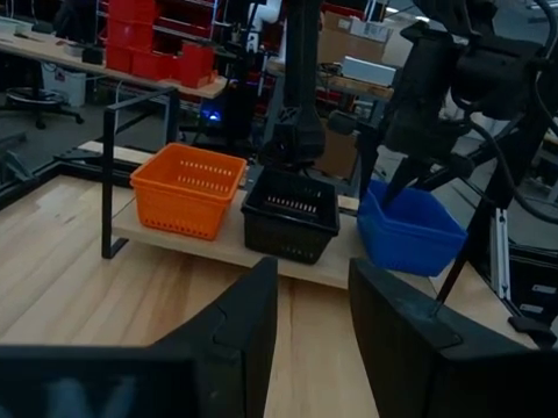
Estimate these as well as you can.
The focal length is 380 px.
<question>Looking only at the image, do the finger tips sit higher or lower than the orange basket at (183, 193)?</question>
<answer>lower</answer>
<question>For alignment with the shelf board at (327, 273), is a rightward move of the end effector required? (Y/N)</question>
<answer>Y</answer>
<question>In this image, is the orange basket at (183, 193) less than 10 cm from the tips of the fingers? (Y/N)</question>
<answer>N</answer>
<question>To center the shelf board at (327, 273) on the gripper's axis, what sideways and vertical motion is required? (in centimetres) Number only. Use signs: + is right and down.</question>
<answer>(4, 17)</answer>
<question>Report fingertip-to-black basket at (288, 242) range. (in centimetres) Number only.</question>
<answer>33</answer>
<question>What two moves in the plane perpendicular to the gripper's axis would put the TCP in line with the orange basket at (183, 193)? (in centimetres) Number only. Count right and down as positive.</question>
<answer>(-12, 7)</answer>
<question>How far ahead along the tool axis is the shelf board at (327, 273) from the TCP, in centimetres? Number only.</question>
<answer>30</answer>
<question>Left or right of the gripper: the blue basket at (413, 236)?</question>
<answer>right</answer>
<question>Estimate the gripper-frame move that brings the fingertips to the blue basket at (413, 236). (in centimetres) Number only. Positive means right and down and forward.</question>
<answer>(14, 12, 30)</answer>
